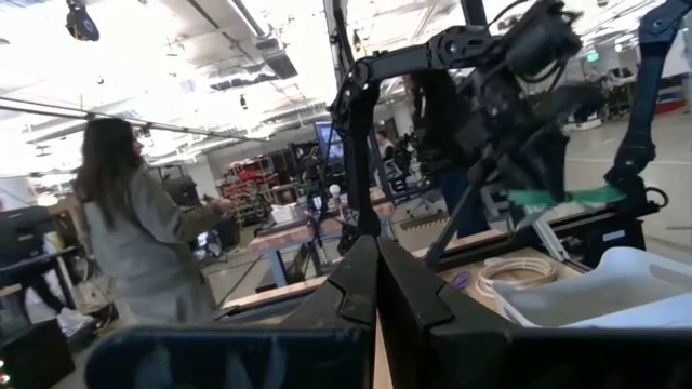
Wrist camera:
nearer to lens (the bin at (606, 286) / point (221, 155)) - the bin at (606, 286)
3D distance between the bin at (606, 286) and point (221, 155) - 4.99 m
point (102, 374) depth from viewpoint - 0.04 m
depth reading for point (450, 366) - 0.05 m
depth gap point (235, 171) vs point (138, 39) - 1.31 m
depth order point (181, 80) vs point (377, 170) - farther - point (181, 80)
